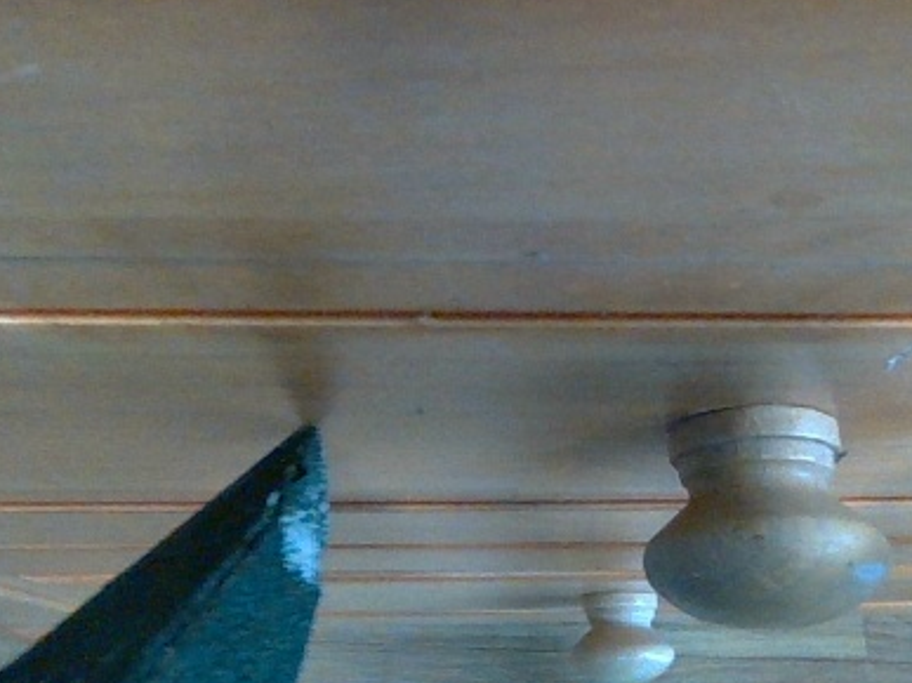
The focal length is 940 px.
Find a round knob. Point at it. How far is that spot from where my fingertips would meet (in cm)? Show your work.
Where the fingertips would meet: at (650, 450), depth: about 10.0 cm
Round knob: at (760, 552), depth: about 9.0 cm
Ahead = object depth - fingertip depth = 9.0 - 10.0 = -1.0 cm
Right of the fingertips: about 1.0 cm
Down from the fingertips: about 0.8 cm
Distance = sqrt(ahead^2 + right^2 + down^2) = sqrt((-1.0)^2 + 1.0^2 + 0.8^2) = 1.6 cm
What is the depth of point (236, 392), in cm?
9.0
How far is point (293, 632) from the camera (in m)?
0.089
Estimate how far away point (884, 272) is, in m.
0.069
